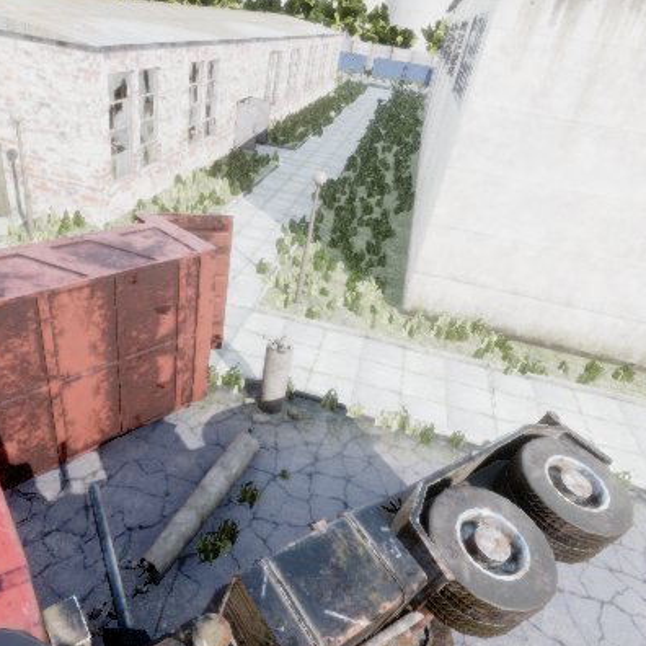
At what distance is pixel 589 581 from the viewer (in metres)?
8.09

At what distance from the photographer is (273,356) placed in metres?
9.44

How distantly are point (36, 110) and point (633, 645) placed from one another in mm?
18319

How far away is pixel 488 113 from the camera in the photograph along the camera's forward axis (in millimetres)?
12423

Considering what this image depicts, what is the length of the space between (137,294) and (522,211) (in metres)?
9.48

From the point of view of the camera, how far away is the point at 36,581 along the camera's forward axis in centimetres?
614

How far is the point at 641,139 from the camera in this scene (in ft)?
40.1

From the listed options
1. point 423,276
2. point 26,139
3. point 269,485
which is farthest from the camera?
point 26,139

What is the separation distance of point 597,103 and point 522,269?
12.3 feet

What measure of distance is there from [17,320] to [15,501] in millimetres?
2854

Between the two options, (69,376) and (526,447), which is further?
(69,376)

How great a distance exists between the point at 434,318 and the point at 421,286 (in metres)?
1.03

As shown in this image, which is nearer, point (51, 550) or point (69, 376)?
point (51, 550)

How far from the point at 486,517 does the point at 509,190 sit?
31.7ft

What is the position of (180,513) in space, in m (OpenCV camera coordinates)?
(-2.08, 2.76, 7.13)

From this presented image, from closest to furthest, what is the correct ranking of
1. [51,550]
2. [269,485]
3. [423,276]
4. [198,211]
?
[51,550], [269,485], [423,276], [198,211]

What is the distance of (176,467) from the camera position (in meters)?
8.35

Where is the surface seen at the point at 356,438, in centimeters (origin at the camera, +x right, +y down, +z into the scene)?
(60, 223, 993)

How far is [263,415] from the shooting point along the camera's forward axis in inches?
386

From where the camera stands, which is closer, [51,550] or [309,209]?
[51,550]

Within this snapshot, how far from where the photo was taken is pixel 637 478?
33.8 ft

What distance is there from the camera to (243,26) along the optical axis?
3085 cm

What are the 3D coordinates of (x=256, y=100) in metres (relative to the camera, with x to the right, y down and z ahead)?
(-3.77, -11.91, 29.46)
